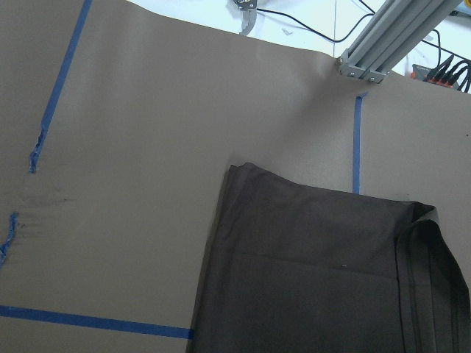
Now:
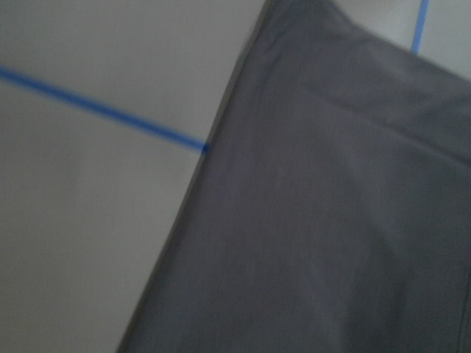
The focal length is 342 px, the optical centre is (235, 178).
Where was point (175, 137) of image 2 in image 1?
out of view
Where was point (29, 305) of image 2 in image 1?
out of view
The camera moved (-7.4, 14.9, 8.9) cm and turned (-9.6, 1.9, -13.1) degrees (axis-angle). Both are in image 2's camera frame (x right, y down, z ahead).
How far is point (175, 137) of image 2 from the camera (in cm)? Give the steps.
In image 1: out of view, so can't triangulate
Depth by eye ≈ 32.3 cm
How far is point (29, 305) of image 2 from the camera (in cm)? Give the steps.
In image 1: out of view, so can't triangulate
Depth by eye ≈ 27.7 cm
